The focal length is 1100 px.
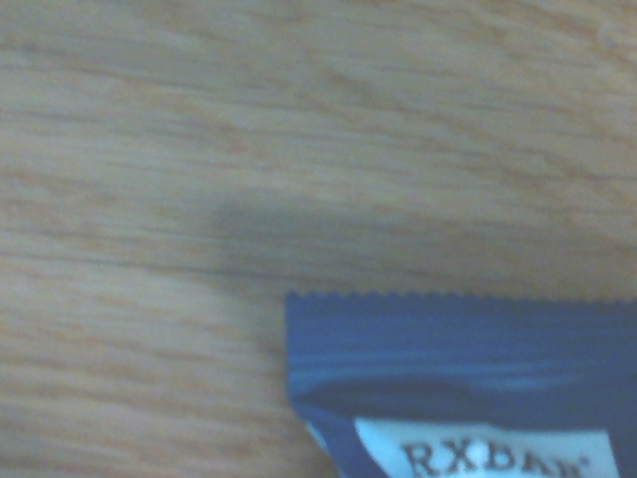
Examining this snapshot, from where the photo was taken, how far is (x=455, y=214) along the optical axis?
5.99 inches

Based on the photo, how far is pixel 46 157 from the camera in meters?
0.145

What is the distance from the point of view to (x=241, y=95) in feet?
0.489

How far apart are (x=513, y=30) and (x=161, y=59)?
4.9cm

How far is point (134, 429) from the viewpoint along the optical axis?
0.146 metres

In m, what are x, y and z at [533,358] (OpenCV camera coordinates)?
(0.027, 0.015, 0.137)

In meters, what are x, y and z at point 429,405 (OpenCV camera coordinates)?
(0.013, 0.020, 0.133)

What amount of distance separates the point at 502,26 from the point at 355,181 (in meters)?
0.030

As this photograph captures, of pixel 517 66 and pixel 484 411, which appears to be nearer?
pixel 484 411

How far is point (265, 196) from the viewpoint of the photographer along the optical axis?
0.488 feet

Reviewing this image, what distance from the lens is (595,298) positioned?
0.507 ft

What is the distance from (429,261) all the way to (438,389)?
0.076 ft

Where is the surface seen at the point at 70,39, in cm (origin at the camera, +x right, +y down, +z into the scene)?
(-3.3, -2.6, 14.6)

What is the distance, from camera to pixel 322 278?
150 millimetres

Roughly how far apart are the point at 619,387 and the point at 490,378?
16 mm

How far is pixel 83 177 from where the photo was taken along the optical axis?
0.479ft

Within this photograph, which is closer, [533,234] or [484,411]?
[484,411]

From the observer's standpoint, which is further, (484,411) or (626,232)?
(626,232)

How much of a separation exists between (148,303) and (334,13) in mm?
47

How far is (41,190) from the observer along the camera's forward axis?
0.145 m
